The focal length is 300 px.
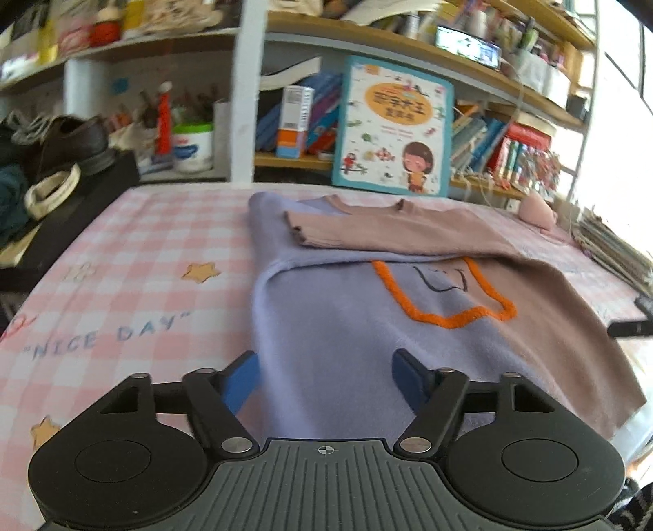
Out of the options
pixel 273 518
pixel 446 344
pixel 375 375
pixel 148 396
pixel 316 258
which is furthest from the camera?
pixel 316 258

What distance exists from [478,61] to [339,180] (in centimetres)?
44.0

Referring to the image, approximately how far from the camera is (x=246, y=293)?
0.259m

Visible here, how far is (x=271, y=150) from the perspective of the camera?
591 millimetres

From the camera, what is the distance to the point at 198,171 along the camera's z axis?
0.559 m

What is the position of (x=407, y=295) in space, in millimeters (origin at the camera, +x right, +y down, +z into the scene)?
(73, 12, 274)

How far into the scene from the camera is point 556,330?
251mm

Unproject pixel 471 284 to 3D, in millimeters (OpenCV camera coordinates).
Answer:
(158, 3, 309)

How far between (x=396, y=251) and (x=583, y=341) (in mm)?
236

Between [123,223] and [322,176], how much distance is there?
16.06 inches

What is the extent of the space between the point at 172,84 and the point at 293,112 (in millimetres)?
423

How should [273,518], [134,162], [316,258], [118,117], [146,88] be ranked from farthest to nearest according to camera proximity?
[146,88] → [118,117] → [134,162] → [316,258] → [273,518]

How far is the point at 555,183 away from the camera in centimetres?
72.3

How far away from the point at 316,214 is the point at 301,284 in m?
0.124

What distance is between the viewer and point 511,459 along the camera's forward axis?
4.8 centimetres

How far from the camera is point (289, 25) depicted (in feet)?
1.414

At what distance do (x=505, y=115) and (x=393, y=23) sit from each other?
427 millimetres

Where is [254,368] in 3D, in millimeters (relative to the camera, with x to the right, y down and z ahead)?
(-30, 36, 120)

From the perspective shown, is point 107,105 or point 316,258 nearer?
point 316,258

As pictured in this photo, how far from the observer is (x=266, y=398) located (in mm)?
163

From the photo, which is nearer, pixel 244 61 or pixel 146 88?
pixel 244 61

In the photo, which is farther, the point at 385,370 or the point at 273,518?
the point at 385,370

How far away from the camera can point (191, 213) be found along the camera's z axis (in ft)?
1.281
